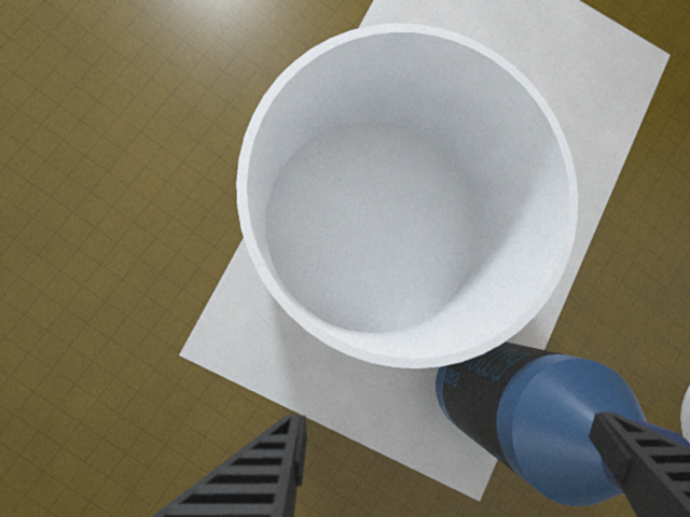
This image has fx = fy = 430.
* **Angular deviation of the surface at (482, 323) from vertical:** 1°
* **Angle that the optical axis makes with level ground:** 81°
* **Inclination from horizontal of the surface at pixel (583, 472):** 55°
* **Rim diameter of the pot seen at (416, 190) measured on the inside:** 6.2 in
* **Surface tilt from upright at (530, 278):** 0°
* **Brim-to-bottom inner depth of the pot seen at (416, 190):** 4.1 in
